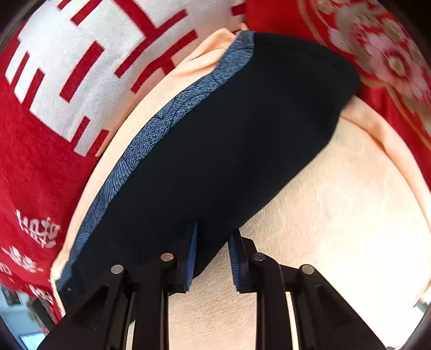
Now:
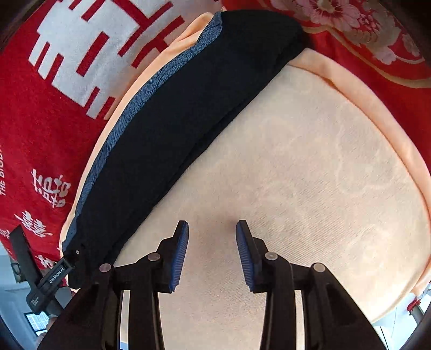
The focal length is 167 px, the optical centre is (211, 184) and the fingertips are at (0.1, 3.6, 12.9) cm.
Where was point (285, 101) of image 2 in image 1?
[338, 162]
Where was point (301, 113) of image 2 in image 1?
[353, 179]
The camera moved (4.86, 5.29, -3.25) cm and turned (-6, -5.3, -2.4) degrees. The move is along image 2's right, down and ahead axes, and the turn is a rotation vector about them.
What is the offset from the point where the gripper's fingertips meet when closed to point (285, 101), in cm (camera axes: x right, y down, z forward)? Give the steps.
Same point in image 1: (338, 162)
Lens distortion: too large to triangulate
Depth ≈ 12.5 cm
Right of the camera ≈ 6.6 cm
Down from the camera ≈ -7.4 cm
From the fingertips = (right, down, depth) - fingertips = (6.6, -7.4, 12.5) - (0.1, 3.6, 12.9) = (6.5, -11.0, -0.4) cm
Would closing now pinch that exact spot? no
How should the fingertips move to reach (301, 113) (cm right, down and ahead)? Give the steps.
Same point in image 1: (353, 179)
Lens distortion: too large to triangulate
Depth ≈ 11.9 cm
Right of the camera ≈ 7.7 cm
Down from the camera ≈ -6.1 cm
From the fingertips = (right, down, depth) - fingertips = (7.7, -6.1, 11.9) - (0.1, 3.6, 12.9) = (7.6, -9.7, -1.0) cm
Would closing now pinch that exact spot? no
